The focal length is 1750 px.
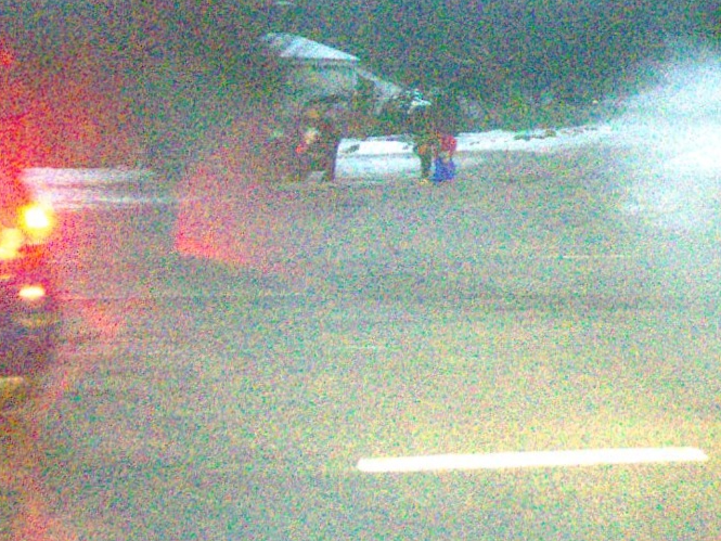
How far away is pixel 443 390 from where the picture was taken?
9682 millimetres

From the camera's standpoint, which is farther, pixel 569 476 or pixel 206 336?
pixel 206 336

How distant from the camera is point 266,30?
45.6 metres

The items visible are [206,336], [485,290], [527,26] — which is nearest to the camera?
[206,336]

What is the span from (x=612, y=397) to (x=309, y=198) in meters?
24.5

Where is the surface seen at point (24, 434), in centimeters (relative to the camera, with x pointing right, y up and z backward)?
(-152, -71, -853)

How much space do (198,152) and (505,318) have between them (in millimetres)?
28325

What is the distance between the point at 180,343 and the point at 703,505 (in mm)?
5271

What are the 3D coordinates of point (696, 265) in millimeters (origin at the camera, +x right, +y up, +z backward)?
(3349, 27, -17397)

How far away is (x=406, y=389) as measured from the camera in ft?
31.9

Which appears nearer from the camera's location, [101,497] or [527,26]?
[101,497]

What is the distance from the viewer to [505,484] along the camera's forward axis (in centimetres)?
762

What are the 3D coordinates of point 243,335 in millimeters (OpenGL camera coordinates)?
(-779, -414, -12296)

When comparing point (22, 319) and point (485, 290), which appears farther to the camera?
point (485, 290)

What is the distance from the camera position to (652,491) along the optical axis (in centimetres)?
727

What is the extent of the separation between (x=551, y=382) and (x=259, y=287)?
5460 millimetres

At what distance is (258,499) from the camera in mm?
7270

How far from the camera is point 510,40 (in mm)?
72468

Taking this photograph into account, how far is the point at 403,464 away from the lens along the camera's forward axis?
308 inches

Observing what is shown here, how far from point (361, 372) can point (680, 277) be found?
5.91 m

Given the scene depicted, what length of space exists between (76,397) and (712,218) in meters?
21.1

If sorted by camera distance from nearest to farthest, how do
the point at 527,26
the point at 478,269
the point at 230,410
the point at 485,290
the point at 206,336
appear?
the point at 230,410 → the point at 206,336 → the point at 485,290 → the point at 478,269 → the point at 527,26

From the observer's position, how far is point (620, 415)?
28.8 feet
